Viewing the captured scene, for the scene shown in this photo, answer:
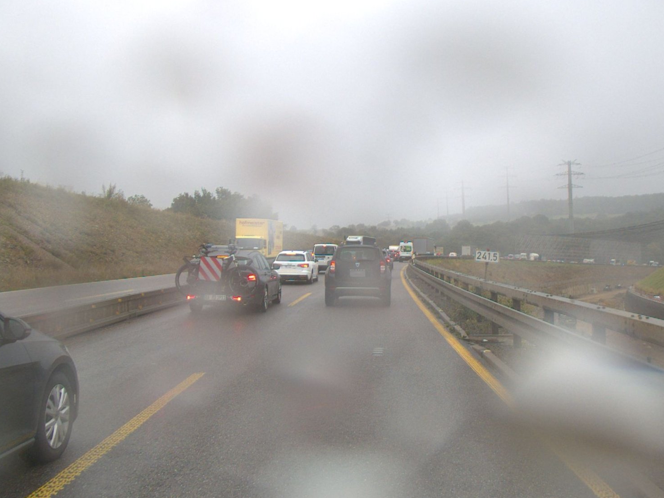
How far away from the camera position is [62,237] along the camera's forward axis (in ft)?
168

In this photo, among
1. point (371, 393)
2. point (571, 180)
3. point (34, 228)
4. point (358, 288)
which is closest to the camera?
point (371, 393)

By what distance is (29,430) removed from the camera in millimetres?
4849

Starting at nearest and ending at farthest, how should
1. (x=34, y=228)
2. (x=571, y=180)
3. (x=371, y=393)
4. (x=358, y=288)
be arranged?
(x=371, y=393) < (x=571, y=180) < (x=358, y=288) < (x=34, y=228)

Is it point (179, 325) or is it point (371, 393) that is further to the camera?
point (179, 325)

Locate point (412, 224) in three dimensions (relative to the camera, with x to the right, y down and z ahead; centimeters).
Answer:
(178, -52, 1599)

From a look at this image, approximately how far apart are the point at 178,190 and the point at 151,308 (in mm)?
2472

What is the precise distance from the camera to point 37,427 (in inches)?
194

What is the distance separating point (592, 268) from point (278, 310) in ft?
22.5

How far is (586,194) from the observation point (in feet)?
49.9

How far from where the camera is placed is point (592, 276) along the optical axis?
1533cm

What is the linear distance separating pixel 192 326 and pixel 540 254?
7.67 meters

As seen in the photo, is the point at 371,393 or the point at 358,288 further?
the point at 358,288

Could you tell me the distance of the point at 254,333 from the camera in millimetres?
13143

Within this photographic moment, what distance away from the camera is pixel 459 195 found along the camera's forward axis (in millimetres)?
15898

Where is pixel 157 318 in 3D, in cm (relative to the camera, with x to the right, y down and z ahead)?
(-372, 141, 1580)

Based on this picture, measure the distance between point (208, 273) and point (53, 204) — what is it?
155 ft

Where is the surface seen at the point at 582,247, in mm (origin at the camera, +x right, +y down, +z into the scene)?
(5363, -35, 15363)

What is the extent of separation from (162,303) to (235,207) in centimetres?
255

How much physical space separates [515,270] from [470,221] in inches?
55.5

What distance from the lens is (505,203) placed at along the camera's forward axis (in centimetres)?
1571

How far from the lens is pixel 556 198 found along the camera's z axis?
1546cm

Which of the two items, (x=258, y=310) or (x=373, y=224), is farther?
(x=373, y=224)
